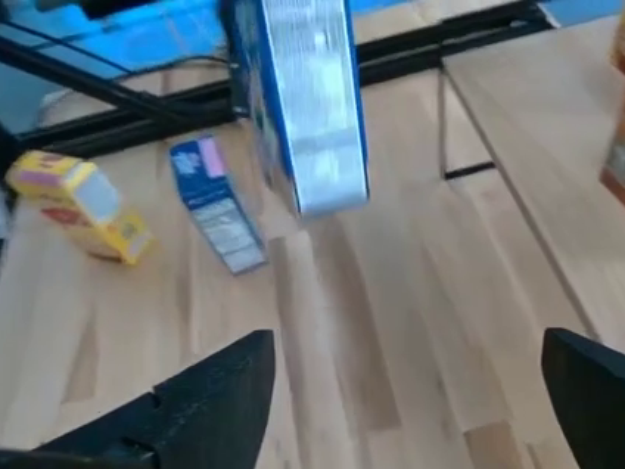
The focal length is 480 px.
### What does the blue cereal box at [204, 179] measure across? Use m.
Around 0.043 metres.

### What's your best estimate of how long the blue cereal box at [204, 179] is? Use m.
Around 0.136 metres.

